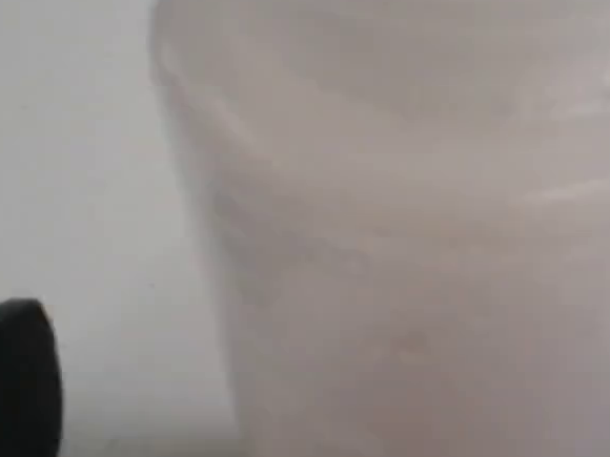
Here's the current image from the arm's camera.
Measured in 3D, the distance from point (x=473, y=198) to point (x=532, y=152) is 27 millimetres.
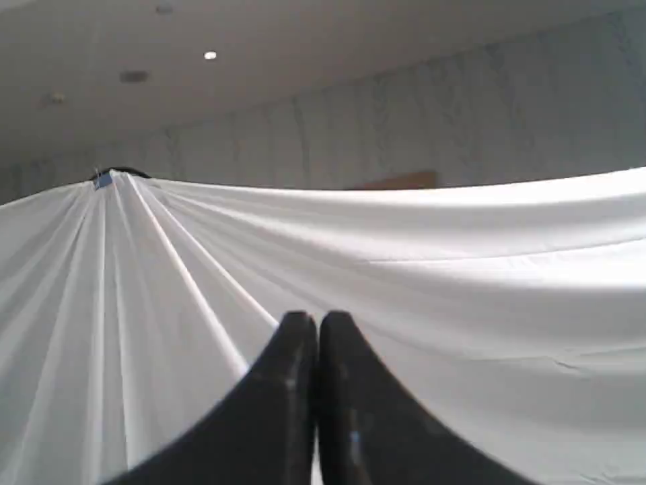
Measured in 3D, the distance from point (x=253, y=388) to point (x=177, y=460) is 21 millimetres.
